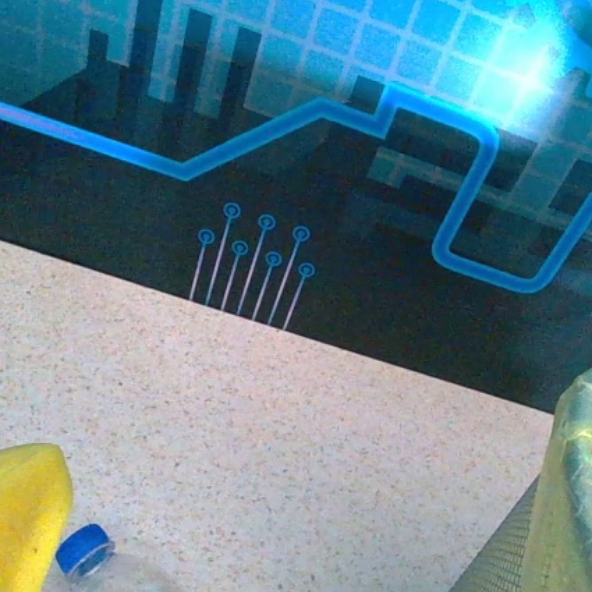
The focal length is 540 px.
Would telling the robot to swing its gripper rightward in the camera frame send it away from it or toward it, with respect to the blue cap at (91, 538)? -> away from it
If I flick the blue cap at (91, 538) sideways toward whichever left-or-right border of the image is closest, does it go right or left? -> left
